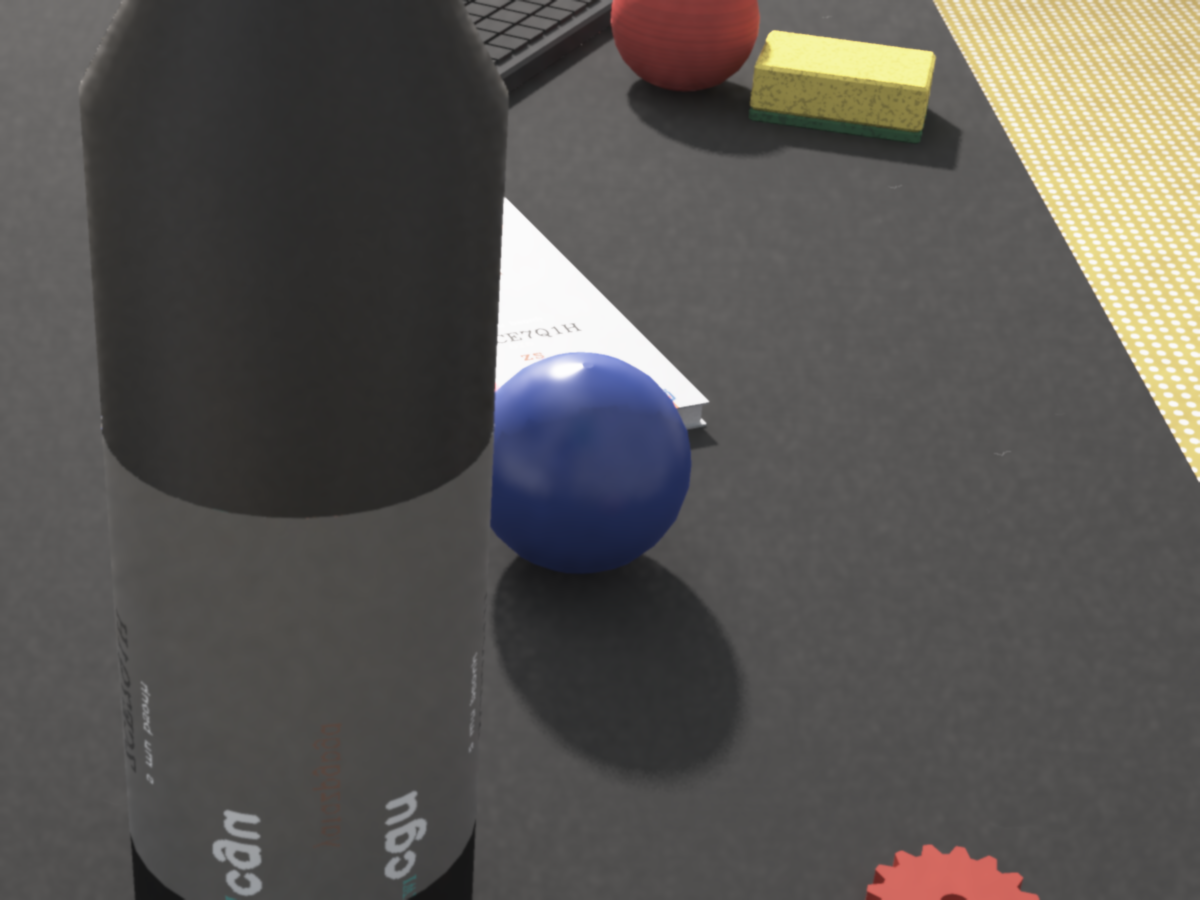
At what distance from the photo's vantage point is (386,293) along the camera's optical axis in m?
0.399

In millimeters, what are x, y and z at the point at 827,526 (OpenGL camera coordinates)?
(81, -27, -720)

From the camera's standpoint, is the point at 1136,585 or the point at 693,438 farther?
the point at 693,438

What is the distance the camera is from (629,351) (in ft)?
2.631

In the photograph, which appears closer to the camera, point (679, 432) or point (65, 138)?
point (679, 432)

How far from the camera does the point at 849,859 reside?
57.0cm

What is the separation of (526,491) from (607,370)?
48 mm

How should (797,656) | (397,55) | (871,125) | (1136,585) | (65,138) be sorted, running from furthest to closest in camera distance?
(871,125) > (65,138) > (1136,585) > (797,656) > (397,55)

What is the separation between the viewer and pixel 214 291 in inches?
15.50

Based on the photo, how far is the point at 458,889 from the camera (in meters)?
0.508

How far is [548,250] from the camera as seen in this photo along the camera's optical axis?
878 mm

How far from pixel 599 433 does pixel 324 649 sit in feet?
0.707

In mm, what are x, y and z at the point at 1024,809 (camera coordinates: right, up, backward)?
(125, -106, -593)

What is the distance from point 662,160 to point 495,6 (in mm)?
193

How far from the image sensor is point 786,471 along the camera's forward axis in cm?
75.1

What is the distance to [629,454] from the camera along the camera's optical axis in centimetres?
64.1

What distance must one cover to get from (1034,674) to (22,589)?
33.0cm
